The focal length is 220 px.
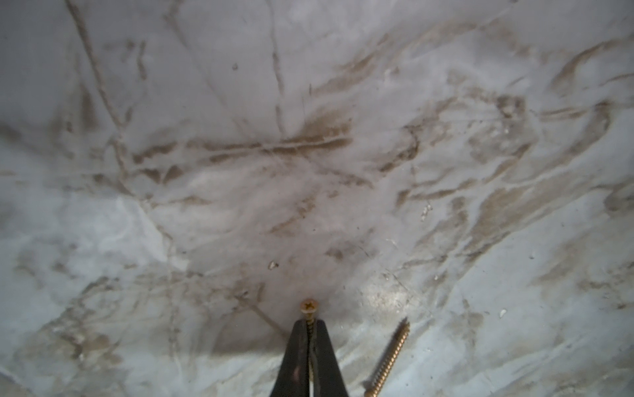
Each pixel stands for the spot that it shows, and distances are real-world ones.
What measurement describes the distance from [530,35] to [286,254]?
11.4cm

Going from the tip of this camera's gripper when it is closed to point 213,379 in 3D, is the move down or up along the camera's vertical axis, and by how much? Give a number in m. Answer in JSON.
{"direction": "down", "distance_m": 0.021}

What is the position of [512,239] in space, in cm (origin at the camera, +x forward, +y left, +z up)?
(9.2, -8.2, -1.2)

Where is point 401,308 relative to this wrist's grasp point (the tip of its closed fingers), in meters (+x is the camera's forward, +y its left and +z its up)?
(0.003, -0.039, 0.010)

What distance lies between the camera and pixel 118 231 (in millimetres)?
85

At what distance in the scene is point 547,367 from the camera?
107 mm

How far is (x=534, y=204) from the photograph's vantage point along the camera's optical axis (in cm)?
9.0

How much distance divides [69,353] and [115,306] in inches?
1.22

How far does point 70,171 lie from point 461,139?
0.470ft

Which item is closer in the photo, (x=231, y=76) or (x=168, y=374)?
(x=231, y=76)

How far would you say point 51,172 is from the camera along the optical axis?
8.0 cm

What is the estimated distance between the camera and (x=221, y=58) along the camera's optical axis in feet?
0.246

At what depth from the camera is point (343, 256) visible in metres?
0.091

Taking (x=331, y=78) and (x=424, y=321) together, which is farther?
(x=424, y=321)

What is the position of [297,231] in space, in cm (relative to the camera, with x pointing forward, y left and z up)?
(8.8, 0.7, -0.9)

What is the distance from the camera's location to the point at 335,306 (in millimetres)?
95

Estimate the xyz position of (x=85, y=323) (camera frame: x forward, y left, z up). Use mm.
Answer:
(93, 96, -45)

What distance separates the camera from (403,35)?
2.97 inches

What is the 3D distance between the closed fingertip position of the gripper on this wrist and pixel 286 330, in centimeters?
1.2

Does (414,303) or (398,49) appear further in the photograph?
(414,303)

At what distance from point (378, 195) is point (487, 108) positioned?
0.049 metres

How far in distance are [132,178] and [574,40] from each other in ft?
0.536

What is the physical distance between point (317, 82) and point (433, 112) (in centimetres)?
4.3

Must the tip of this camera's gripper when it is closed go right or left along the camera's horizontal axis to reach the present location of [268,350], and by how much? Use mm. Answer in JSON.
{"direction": "left", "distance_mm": 19}

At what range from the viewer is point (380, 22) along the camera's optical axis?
7.4 cm
